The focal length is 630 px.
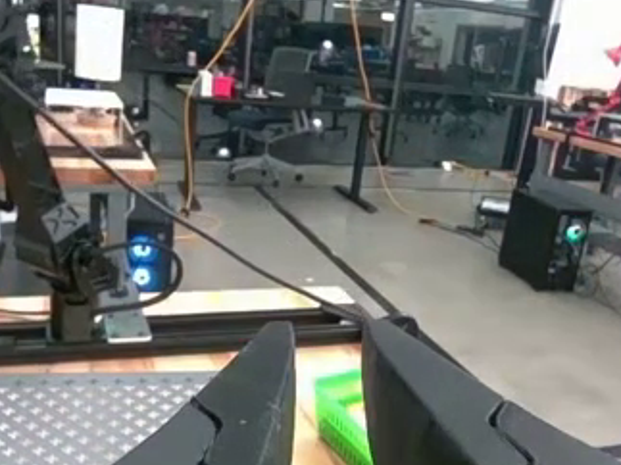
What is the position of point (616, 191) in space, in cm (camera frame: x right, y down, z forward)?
(171.4, -23.1, 359.9)

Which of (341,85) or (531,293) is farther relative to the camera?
(341,85)

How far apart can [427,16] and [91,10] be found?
139.89 inches

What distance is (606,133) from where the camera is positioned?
11.685 ft

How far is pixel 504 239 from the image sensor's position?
3765mm

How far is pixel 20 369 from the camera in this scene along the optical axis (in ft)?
2.17

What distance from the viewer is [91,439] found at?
1.855 feet

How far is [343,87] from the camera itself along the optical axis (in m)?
4.94

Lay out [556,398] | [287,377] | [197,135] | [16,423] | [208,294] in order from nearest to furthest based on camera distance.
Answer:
[287,377] < [16,423] < [208,294] < [556,398] < [197,135]

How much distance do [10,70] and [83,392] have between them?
324mm

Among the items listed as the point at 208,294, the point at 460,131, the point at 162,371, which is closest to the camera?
the point at 162,371

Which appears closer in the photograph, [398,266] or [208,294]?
[208,294]

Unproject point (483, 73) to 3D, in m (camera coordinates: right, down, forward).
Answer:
(1.459, -1.342, 5.414)

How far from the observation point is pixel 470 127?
5539 millimetres

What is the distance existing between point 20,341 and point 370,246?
3.31 m

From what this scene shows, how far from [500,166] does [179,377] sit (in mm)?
5398

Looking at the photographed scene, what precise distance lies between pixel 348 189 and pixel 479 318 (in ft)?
7.67

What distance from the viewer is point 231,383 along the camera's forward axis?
7.9 centimetres

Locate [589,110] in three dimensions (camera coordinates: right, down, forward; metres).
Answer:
(1.612, -0.706, 3.718)

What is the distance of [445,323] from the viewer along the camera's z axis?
299.9 cm

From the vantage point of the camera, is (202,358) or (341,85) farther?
(341,85)

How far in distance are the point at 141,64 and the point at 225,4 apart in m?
0.78

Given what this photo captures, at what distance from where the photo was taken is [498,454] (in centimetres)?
6.3
